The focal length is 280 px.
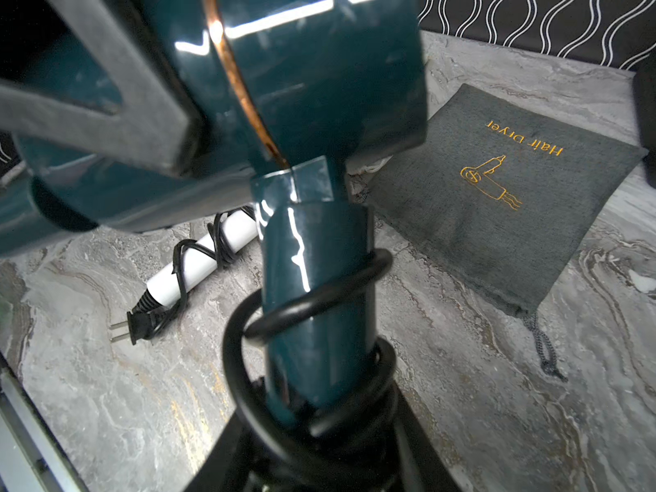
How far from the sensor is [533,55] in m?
0.42

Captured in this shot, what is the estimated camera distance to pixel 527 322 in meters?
0.25

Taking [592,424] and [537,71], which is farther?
[537,71]

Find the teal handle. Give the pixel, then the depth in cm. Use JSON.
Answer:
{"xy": [313, 277], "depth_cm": 6.7}

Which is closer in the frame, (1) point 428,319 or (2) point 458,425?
(2) point 458,425

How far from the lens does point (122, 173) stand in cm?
7.0

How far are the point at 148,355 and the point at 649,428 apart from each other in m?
0.43

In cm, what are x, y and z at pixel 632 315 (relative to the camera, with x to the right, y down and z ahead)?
(27.1, 5.8, 24.5)

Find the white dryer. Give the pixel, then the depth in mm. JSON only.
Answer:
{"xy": [202, 260], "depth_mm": 281}

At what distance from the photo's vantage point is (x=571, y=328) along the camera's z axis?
0.25 metres

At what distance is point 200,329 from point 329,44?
287mm

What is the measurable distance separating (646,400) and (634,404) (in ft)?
0.03

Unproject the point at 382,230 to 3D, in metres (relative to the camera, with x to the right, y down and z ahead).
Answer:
(0.062, -0.017, 0.312)

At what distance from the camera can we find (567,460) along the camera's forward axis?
0.678 ft

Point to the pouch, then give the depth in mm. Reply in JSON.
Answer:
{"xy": [501, 192], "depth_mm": 317}

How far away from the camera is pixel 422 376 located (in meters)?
0.24

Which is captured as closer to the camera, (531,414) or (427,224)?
(531,414)

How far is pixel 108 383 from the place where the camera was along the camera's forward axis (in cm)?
26.7

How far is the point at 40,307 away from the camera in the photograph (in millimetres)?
313

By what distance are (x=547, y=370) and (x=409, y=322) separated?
11.6 cm
